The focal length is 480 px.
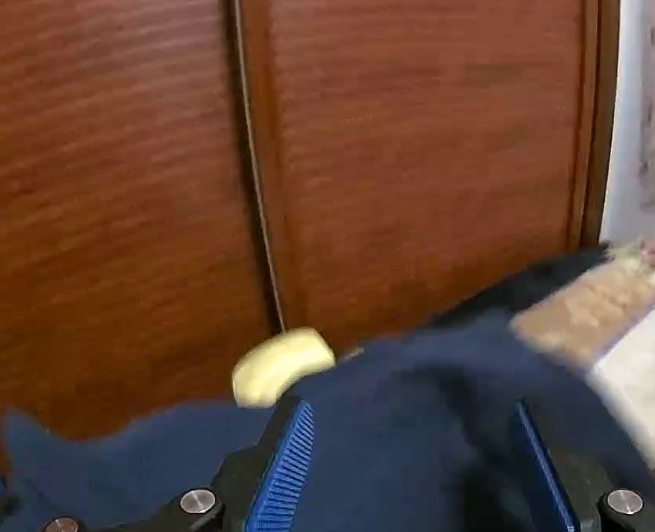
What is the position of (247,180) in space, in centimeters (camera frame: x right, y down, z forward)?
(-10.7, -11.1, 63.6)

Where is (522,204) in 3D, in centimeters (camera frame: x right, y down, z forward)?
(36.2, -11.9, 86.8)

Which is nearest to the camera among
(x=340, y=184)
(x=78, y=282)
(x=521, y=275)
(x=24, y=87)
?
(x=24, y=87)

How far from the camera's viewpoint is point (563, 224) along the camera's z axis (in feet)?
3.084

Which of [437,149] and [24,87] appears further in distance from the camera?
[437,149]

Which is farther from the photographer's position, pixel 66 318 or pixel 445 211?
pixel 445 211

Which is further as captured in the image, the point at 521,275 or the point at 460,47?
the point at 521,275

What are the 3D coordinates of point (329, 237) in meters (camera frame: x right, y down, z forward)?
(0.003, -0.042, 0.719)

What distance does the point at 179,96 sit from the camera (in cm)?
55.4

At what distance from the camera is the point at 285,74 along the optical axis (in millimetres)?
594

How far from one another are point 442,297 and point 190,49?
0.596 meters

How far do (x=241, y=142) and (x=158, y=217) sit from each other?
0.467 feet

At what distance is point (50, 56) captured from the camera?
468 millimetres

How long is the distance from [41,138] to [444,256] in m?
0.657

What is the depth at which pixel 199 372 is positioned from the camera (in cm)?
71.3

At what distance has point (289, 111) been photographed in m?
0.618

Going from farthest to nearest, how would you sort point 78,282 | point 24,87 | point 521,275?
point 521,275
point 78,282
point 24,87

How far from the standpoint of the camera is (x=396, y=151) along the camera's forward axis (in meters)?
0.712

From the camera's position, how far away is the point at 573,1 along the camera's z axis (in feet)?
2.395

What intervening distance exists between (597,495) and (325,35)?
62.7cm

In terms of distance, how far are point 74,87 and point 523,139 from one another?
2.369 feet

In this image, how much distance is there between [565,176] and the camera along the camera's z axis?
89.1 cm

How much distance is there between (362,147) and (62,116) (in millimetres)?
413
